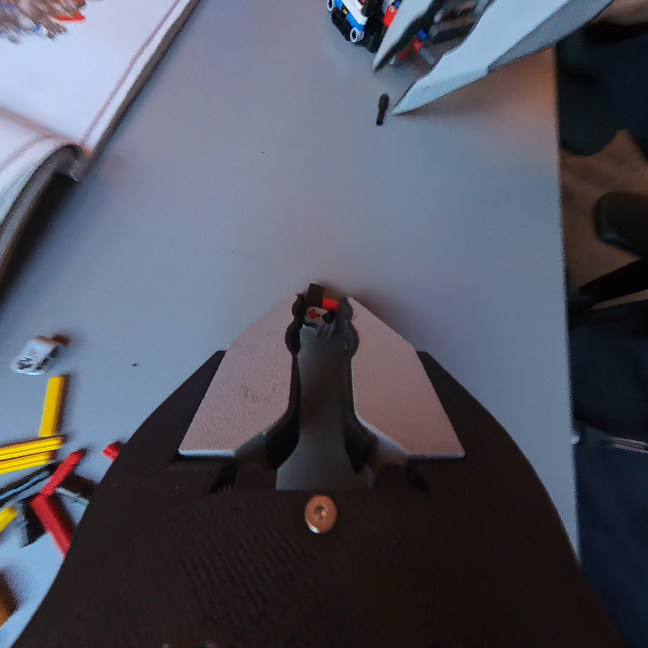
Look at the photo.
[INFO] the pin at (382,108) range from camera: 8.0 inches
[INFO] closest to lens, the spot at (325,127) or the spot at (342,285): The spot at (342,285)
[INFO] depth at the spot at (88,418): 4.6 inches
[INFO] Euclidean distance the pin at (382,108) to the spot at (342,285): 5.8 inches
[INFO] range to the grey table at (315,192): 6.9 inches
[INFO] the spot at (49,477) distance from viewpoint: 4.2 inches
[INFO] less depth (the spot at (544,386) vs the spot at (269,339)): The spot at (269,339)
[INFO] range to the spot at (210,455): 2.5 inches
